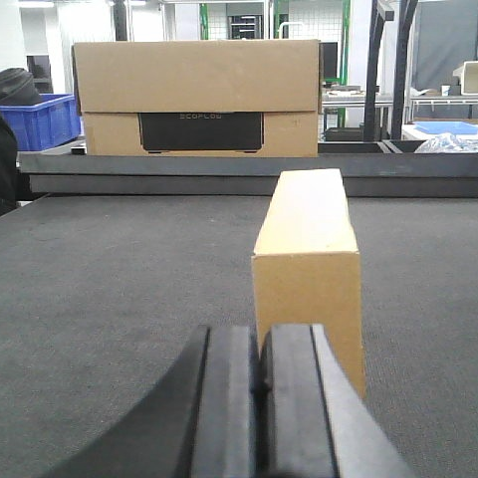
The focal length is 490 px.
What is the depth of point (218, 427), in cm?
7.6
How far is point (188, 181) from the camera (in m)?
0.954
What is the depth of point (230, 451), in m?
0.071
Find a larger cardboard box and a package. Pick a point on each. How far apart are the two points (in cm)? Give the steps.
Larger cardboard box: at (197, 99), depth ≈ 93.2 cm
Package: at (308, 255), depth ≈ 19.1 cm
Gap across the image ≈ 26.6 cm
Depth gap = 93.2 − 19.1 = 74.1 cm
Distance = √(gap across the image² + depth gap²) = √(26.6² + 74.1²) = 78.7 cm
